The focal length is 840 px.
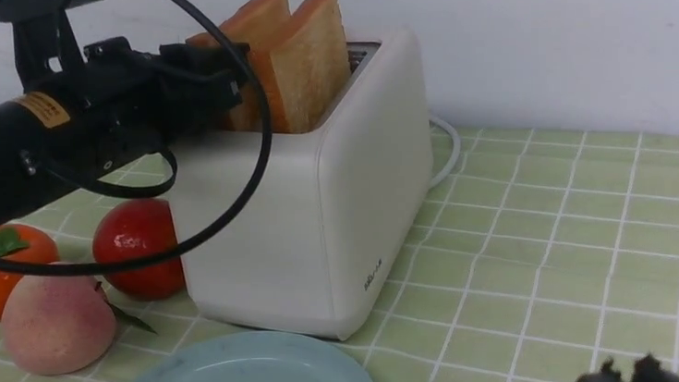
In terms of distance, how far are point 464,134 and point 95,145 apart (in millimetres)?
469

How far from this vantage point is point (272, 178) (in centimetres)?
51.3

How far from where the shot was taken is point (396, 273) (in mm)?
660

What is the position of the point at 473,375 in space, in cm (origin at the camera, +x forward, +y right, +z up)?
(55.3, 8.8, -12.2)

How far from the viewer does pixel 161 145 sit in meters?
0.500

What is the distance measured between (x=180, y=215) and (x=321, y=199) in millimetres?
107

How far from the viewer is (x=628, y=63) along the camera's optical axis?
0.785 m

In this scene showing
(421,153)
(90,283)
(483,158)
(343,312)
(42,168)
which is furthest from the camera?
(483,158)

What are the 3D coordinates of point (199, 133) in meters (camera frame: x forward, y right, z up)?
(0.535, -0.090, 0.037)

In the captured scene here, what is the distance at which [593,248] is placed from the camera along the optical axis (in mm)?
654

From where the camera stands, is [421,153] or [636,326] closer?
[636,326]

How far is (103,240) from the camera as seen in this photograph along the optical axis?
64.0 cm

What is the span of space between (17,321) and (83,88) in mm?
213

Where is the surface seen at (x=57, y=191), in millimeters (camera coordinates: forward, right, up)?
(436, -149, 0)

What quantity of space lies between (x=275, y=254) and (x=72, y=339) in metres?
0.161

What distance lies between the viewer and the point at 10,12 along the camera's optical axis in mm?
461

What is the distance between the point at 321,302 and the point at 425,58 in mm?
375

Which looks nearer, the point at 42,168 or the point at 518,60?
the point at 42,168

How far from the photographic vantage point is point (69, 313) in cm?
57.5

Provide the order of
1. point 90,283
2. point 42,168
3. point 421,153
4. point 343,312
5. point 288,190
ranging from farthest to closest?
point 421,153 > point 90,283 > point 343,312 > point 288,190 > point 42,168

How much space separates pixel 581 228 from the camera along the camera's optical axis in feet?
2.223

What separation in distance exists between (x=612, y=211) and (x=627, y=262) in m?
0.069

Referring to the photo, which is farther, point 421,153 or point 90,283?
point 421,153
